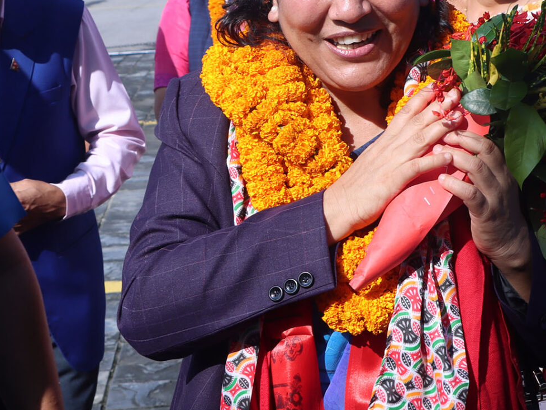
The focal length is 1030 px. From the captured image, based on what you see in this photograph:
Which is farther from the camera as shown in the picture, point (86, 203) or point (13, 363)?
point (86, 203)

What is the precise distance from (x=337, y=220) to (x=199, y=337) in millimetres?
361

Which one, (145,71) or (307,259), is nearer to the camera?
(307,259)

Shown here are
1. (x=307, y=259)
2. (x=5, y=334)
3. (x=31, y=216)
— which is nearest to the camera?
(x=307, y=259)

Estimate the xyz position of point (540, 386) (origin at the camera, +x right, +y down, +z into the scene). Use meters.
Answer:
(0.54, 0.37, 2.13)

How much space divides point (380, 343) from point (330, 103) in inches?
22.3

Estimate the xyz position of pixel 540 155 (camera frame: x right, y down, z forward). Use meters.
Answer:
(0.50, -0.09, 1.93)

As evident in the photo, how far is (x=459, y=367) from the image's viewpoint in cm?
203

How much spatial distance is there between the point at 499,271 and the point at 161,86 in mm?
3542

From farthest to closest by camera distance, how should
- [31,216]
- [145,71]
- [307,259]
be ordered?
[145,71] → [31,216] → [307,259]

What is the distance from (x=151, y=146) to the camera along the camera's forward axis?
10512 mm

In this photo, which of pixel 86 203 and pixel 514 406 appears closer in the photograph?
pixel 514 406

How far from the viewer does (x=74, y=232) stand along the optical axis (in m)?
3.54

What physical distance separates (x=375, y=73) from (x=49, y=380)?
105 centimetres

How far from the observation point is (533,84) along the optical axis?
2.00 m

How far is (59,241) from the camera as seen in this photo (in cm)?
349

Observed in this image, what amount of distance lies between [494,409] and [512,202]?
1.36ft

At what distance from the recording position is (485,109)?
193 cm

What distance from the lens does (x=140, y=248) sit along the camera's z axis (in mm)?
2213

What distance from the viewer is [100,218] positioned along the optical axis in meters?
8.16

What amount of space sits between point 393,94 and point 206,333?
0.70 m

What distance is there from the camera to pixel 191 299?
6.76 feet

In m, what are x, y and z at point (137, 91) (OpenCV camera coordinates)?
(-1.80, -1.51, 13.56)
